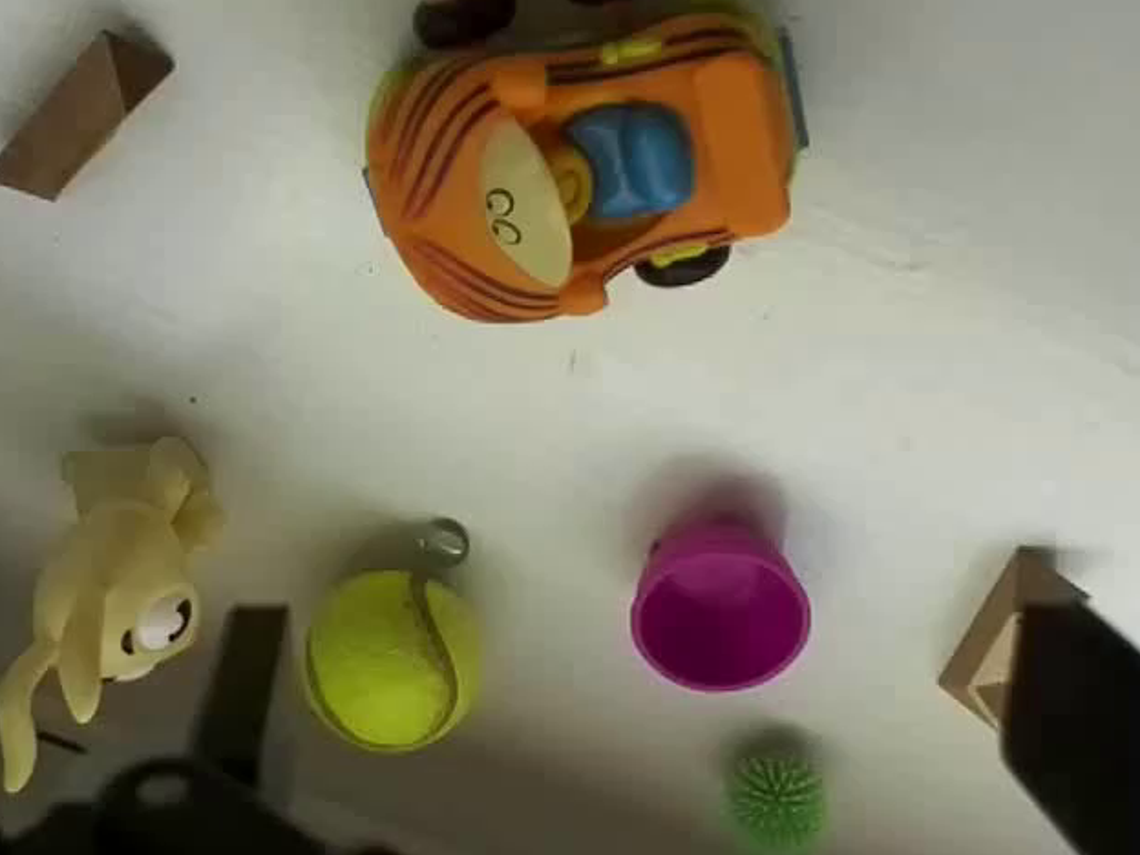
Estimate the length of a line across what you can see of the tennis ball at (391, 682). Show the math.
True size ≈ 6.4 cm
Edges: (391, 569), (391, 753)
Size in the image = 753 - 569 = 184 px
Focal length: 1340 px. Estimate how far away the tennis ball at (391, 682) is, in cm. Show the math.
Distance from the camera = focal length * true size / size in the image = 1340 * 6.4 / 184 = 46.6 cm
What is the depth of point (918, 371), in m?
0.43
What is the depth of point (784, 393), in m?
0.44
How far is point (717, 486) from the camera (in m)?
0.46
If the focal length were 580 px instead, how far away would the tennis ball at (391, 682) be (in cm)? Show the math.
Distance from the camera = focal length * true size / size in the image = 580 * 6.4 / 184 = 20.2 cm
